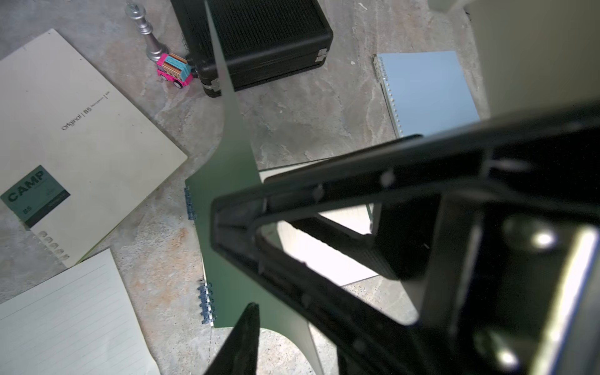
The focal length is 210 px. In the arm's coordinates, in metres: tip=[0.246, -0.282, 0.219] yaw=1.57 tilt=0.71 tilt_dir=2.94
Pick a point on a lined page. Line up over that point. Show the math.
Lined page: at (69, 327)
Where the gripper would land: (271, 265)
Error right in the picture ≈ -0.237 m
Error up in the picture ≈ -0.061 m
Picture right, in the arm's axes = (cos(yaw), sin(yaw)) = (cos(1.57), sin(1.57)) = (0.001, 1.000)
Picture up, in the arm's axes = (-sin(yaw), cos(yaw)) = (-1.000, 0.001)
Move = error right × picture right + error up × picture up = -0.237 × (0.001, 1.000) + (-0.061) × (-1.000, 0.001) = (0.061, -0.237) m
New position = tip + move = (0.246, -0.282) + (0.061, -0.237) = (0.307, -0.519) m
Distance to move = √(0.061² + (-0.237)²) = 0.245 m
Lined up to begin with (within 0.02 m)? 0.245 ≥ 0.02, so no
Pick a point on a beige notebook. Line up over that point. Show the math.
Beige notebook: at (86, 157)
Where the gripper would land: (271, 265)
Error right in the picture ≈ -0.253 m
Error up in the picture ≈ 0.138 m
Picture right, in the arm's axes = (cos(yaw), sin(yaw)) = (cos(1.57), sin(1.57)) = (0.001, 1.000)
Picture up, in the arm's axes = (-sin(yaw), cos(yaw)) = (-1.000, 0.001)
Move = error right × picture right + error up × picture up = -0.253 × (0.001, 1.000) + 0.138 × (-1.000, 0.001) = (-0.138, -0.253) m
New position = tip + move = (0.246, -0.282) + (-0.138, -0.253) = (0.108, -0.535) m
Distance to move = √((-0.138)² + (-0.253)²) = 0.288 m
Lined up to begin with (within 0.02 m)? 0.288 ≥ 0.02, so no
